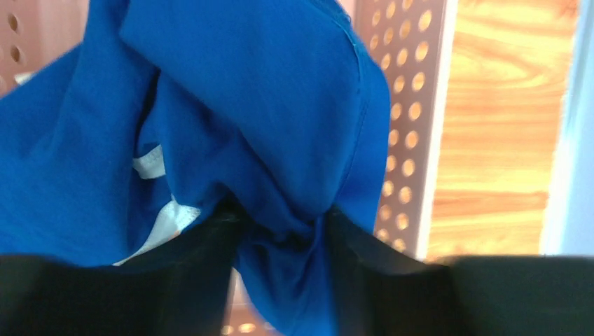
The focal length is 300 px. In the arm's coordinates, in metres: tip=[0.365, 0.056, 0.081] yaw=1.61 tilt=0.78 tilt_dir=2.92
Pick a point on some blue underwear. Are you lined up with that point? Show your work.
Blue underwear: at (246, 105)
Where the gripper would land if lowered straight down: (282, 205)
Offset right in the image: about -0.020 m
Offset up in the image: about 0.046 m
Image right, in the arm's axes = (cos(yaw), sin(yaw)) = (cos(1.61), sin(1.61)) = (-0.039, 0.999)
Image up, in the arm's axes = (-sin(yaw), cos(yaw)) = (-0.999, -0.039)
Move = offset right * image right + offset up * image up = -0.020 * (-0.039, 0.999) + 0.046 * (-0.999, -0.039) = (-0.045, -0.022) m
Goal = tip + move = (0.365, 0.056) + (-0.045, -0.022) = (0.320, 0.034) m
Distance to move = sqrt((-0.045)^2 + (-0.022)^2) = 0.050 m
Lined up (within 0.02 m)? 0.050 >= 0.02, so no
